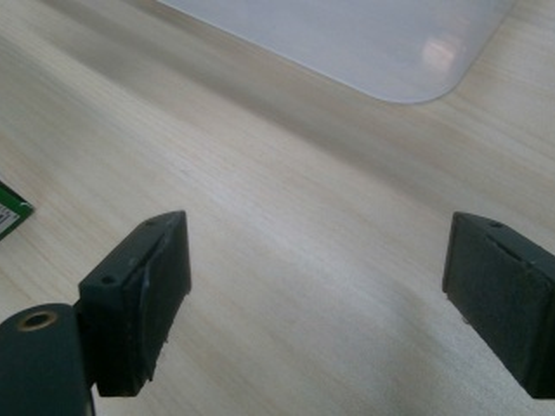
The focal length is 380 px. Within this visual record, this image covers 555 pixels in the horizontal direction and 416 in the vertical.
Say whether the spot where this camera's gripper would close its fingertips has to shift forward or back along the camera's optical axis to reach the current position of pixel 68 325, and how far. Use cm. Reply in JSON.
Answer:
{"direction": "back", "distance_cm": 5.2}

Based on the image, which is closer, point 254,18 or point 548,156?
point 548,156

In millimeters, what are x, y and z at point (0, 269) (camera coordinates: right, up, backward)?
(-98, -22, -133)

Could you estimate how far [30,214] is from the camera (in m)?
0.143

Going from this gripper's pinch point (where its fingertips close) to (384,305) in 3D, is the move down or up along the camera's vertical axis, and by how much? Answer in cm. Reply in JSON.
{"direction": "down", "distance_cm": 2.5}

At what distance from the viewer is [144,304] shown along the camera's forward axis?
0.229ft

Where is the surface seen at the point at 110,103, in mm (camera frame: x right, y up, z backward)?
(-76, 48, -171)

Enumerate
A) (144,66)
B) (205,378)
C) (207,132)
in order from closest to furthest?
(205,378) → (207,132) → (144,66)

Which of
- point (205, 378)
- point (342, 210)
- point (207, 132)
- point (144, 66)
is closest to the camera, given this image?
point (205, 378)

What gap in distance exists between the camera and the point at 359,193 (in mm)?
141

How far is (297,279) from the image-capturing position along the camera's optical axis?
0.126m

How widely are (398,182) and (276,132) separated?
5.3cm

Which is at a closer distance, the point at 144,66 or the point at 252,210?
the point at 252,210

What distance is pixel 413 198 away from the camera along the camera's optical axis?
0.139 metres

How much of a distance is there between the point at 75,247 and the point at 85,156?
0.041 metres

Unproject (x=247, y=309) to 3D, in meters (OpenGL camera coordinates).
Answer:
(-0.010, -0.033, -0.122)

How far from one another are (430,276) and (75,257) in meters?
0.123

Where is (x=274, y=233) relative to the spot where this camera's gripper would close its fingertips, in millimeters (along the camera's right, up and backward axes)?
(-11, -3, -22)

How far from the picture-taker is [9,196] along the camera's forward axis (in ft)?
0.440

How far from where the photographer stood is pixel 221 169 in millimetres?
150

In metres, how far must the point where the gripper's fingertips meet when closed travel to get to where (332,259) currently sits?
0.022

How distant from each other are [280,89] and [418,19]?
0.084 meters

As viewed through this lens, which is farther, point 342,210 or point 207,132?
point 207,132

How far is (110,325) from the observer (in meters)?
0.065

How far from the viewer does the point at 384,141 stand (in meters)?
0.152

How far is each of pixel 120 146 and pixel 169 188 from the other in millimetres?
32
